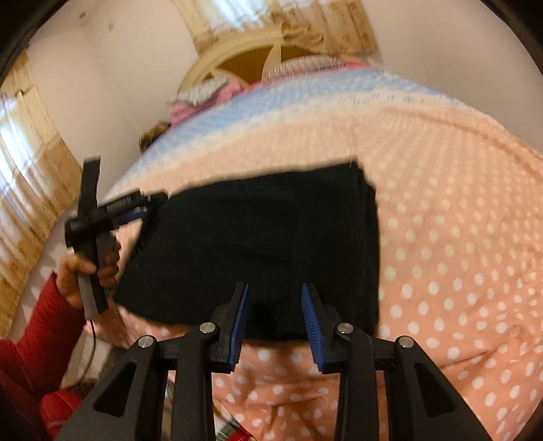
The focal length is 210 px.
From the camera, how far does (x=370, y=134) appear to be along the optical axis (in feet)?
0.803

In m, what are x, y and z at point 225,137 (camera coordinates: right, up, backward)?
(-0.129, 0.263, -0.518)

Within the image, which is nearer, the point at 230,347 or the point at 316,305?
the point at 230,347

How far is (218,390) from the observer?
0.419 ft

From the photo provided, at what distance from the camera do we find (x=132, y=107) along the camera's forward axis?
160.2cm

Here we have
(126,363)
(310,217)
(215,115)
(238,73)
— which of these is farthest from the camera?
(238,73)

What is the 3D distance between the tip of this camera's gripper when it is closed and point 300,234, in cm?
5.2

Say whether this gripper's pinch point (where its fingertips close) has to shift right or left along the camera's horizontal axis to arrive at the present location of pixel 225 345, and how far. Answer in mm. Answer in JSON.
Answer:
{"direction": "left", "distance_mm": 19}

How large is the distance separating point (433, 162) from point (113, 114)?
2.572 m

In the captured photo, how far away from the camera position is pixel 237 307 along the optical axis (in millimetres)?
92

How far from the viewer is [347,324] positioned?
74 millimetres

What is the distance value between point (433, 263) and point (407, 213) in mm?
49

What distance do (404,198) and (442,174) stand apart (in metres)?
0.061

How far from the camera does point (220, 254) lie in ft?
0.591

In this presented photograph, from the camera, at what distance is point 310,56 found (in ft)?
3.791

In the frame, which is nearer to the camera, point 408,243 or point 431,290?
point 431,290

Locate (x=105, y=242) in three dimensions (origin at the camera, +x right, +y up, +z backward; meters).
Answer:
(-0.231, -0.013, -0.218)

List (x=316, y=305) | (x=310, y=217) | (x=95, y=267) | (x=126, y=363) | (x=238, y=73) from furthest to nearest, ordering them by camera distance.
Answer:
(x=238, y=73)
(x=95, y=267)
(x=310, y=217)
(x=316, y=305)
(x=126, y=363)

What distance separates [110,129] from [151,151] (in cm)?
122.7

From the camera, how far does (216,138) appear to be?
1.774 ft

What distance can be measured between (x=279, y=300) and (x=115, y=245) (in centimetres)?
24.6

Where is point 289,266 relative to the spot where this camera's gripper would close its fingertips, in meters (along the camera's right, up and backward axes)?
(0.011, 0.012, -0.022)

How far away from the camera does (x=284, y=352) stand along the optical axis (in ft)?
0.427

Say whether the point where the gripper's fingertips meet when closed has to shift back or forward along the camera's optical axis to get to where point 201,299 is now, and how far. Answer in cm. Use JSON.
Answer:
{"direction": "forward", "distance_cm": 3.4}

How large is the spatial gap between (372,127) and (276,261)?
261mm

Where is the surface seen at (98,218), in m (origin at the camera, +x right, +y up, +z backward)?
(-0.216, 0.018, -0.191)
